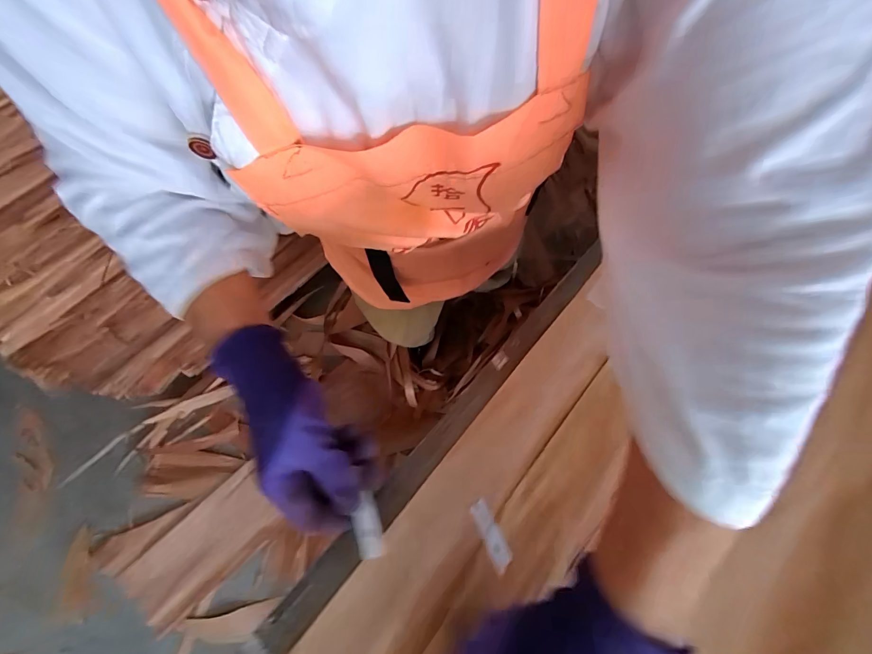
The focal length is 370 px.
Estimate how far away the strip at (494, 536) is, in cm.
29.3
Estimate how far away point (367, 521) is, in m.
0.270
